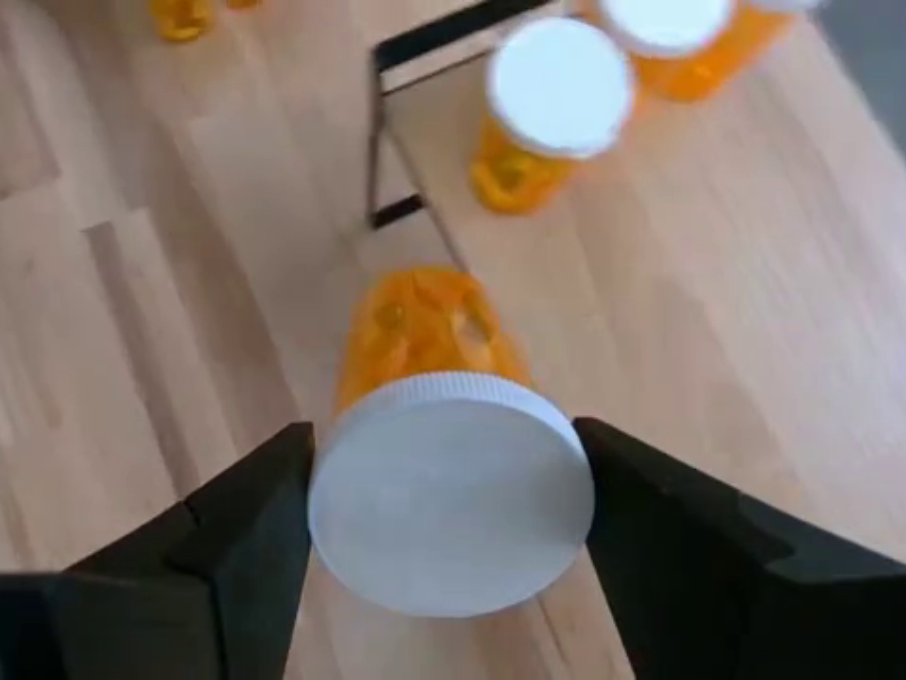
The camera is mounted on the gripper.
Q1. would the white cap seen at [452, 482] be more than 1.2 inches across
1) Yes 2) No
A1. 1) Yes

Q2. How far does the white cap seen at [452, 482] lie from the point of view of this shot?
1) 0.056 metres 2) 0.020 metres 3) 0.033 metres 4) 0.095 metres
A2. 4) 0.095 metres

